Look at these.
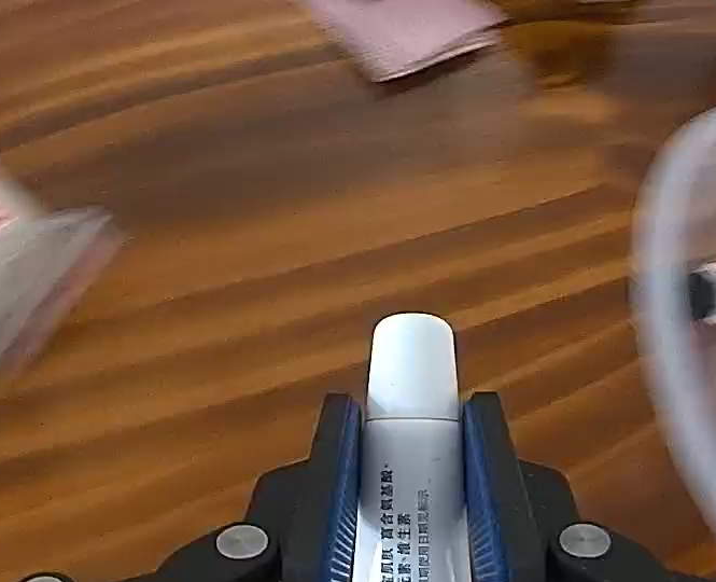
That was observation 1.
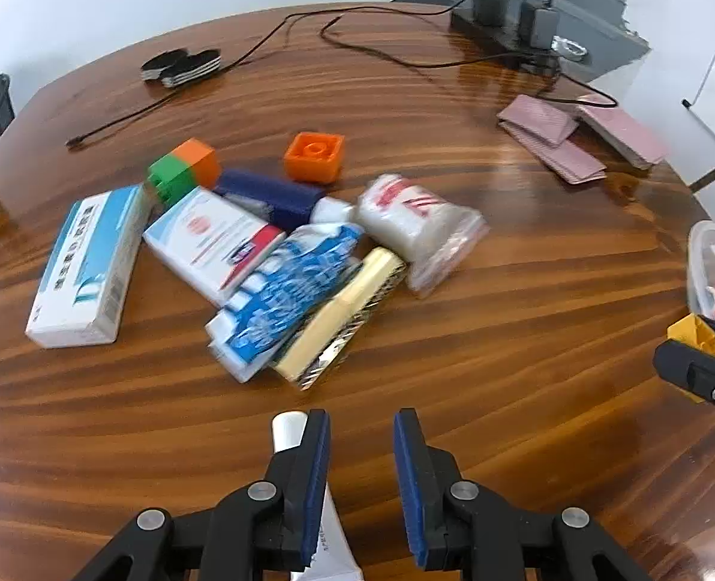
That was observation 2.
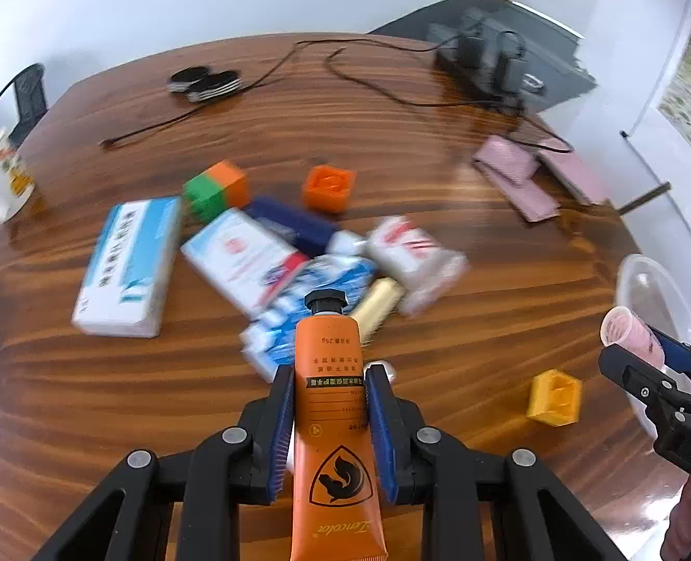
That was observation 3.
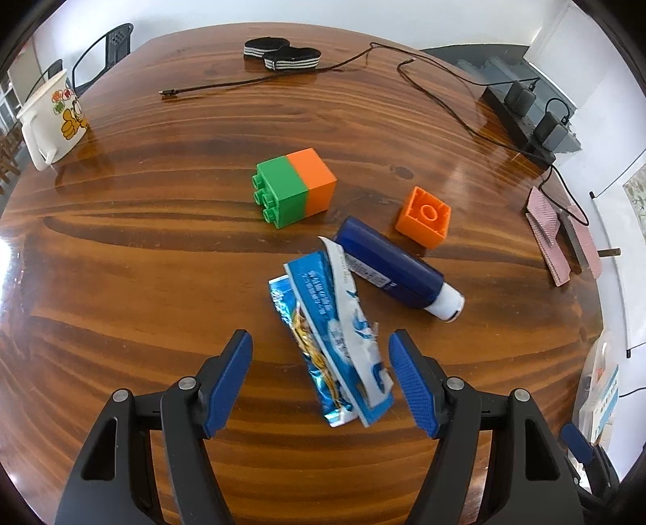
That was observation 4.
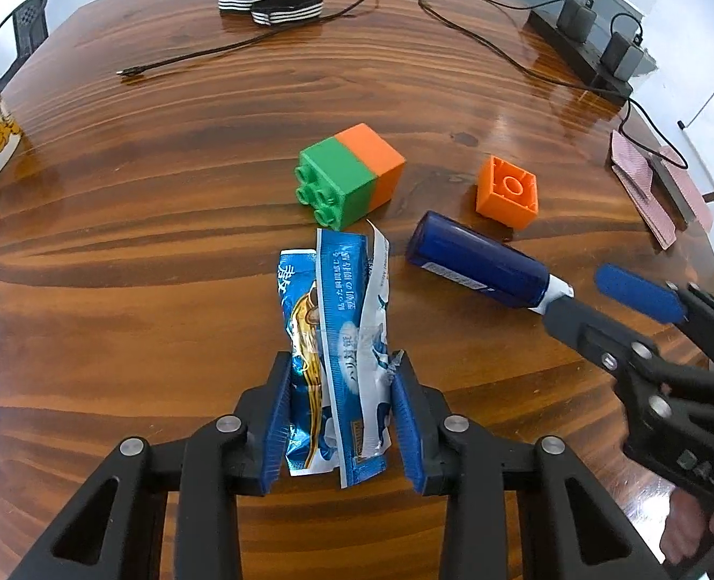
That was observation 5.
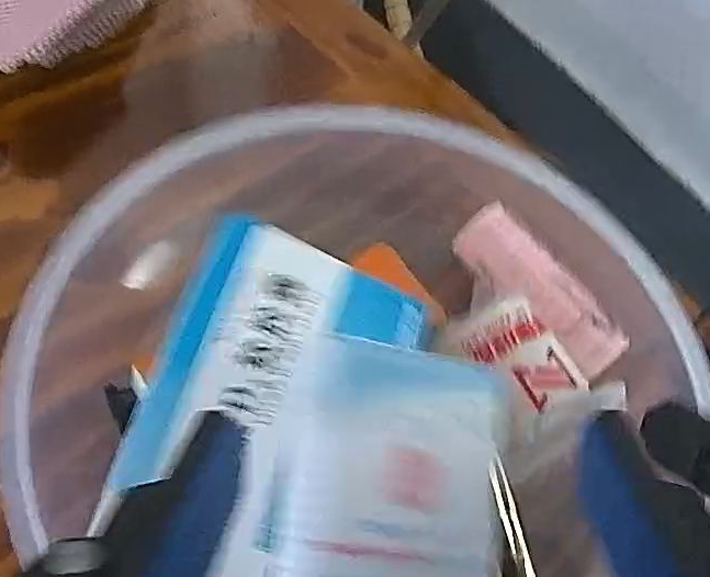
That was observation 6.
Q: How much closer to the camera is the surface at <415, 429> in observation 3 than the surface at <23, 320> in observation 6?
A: 9.4 centimeters
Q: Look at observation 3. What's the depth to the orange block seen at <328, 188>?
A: 24.4 centimeters
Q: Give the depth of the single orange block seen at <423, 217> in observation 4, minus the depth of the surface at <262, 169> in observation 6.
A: -8.3 centimeters
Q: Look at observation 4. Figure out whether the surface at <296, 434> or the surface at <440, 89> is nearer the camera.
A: The surface at <296, 434>
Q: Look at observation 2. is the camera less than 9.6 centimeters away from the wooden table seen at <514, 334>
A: No
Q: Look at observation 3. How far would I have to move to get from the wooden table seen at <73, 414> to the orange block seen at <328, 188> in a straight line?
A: 25.8 centimeters
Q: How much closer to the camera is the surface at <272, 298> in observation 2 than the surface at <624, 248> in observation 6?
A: 7.8 centimeters
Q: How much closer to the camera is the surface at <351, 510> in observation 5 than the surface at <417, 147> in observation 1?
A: 13.0 centimeters
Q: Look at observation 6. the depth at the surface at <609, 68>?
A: 108.2 centimeters
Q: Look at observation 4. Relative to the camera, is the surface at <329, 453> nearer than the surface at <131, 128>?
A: Yes
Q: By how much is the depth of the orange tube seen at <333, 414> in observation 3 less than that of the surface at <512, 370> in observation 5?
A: 4.5 centimeters
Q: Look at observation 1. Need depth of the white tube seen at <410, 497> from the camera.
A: 10.5 centimeters
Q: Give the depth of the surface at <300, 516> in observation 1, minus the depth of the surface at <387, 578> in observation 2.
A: -3.8 centimeters
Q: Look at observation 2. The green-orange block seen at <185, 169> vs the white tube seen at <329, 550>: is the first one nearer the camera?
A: No
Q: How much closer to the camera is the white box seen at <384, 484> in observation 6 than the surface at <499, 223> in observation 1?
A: 7.5 centimeters
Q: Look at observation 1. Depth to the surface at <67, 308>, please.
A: 20.1 centimeters
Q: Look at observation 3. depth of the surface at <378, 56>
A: 48.9 centimeters
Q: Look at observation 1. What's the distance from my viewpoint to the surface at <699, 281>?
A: 21.3 centimeters
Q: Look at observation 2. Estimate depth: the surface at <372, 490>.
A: 14.3 centimeters
